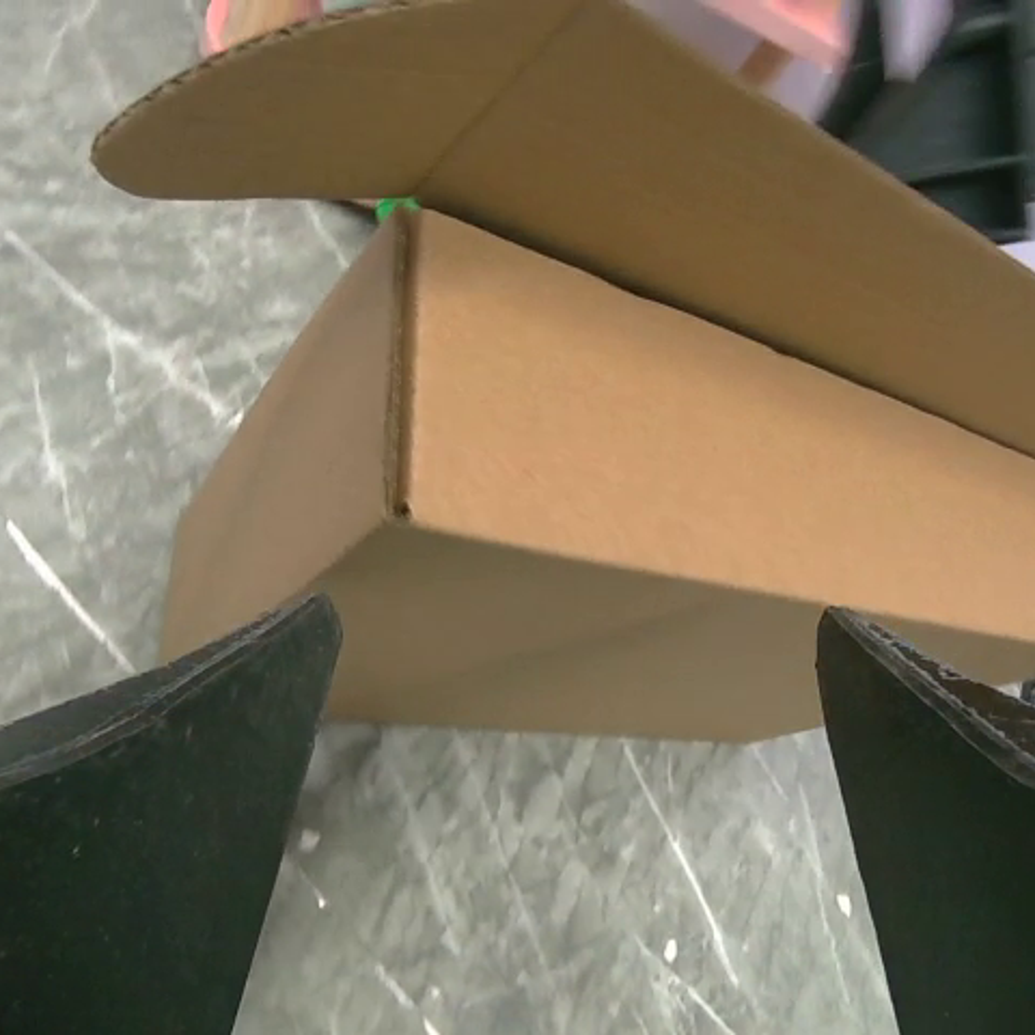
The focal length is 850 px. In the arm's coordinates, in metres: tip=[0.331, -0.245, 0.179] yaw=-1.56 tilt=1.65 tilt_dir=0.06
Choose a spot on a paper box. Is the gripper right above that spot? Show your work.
Paper box: pixel (678, 387)
Going straight down, the gripper lands at: (286, 910)
Gap right in the image ≈ 0.012 m
Gap up in the image ≈ 0.054 m
Image right, in the arm's axes = (cos(yaw), sin(yaw)) = (cos(-1.56), sin(-1.56)) = (0.011, -1.000)
Image up, in the arm's axes = (-sin(yaw), cos(yaw)) = (1.000, 0.011)
Move = gap right × image right + gap up × image up = 0.012 × (0.011, -1.000) + 0.054 × (1.000, 0.011) = (0.054, -0.011) m
Target = tip + move = (0.331, -0.245) + (0.054, -0.011) = (0.385, -0.256) m
Length of the move = √(0.054² + (-0.011)²) = 0.055 m
Lined up (within 0.02 m)? 0.055 ≥ 0.02, so no
